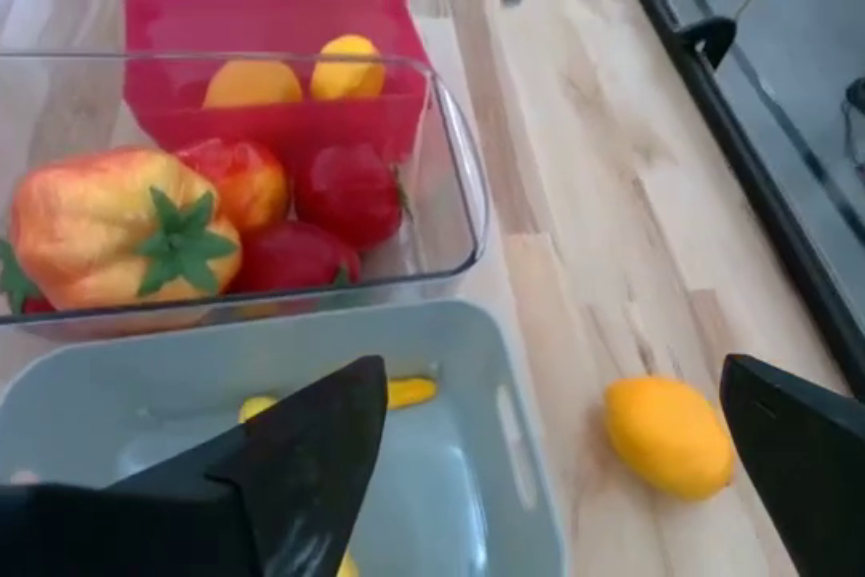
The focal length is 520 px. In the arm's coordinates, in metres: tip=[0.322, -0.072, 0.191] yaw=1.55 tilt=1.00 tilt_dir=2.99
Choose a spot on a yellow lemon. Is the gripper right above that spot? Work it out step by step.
Yellow lemon: at (665, 427)
Spot straight below the gripper: (451, 551)
Error right in the image ≈ 0.102 m
Error up in the image ≈ 0.053 m
Image right, in the arm's axes = (cos(yaw), sin(yaw)) = (cos(1.55), sin(1.55)) = (0.021, 1.000)
Image up, in the arm's axes = (-sin(yaw), cos(yaw)) = (-1.000, 0.021)
Move = error right × image right + error up × image up = 0.102 × (0.021, 1.000) + 0.053 × (-1.000, 0.021) = (-0.051, 0.103) m
Target = tip + move = (0.322, -0.072) + (-0.051, 0.103) = (0.271, 0.031) m
Distance to move = √((-0.051)² + 0.103²) = 0.115 m
Lined up (within 0.02 m)? 0.115 ≥ 0.02, so no
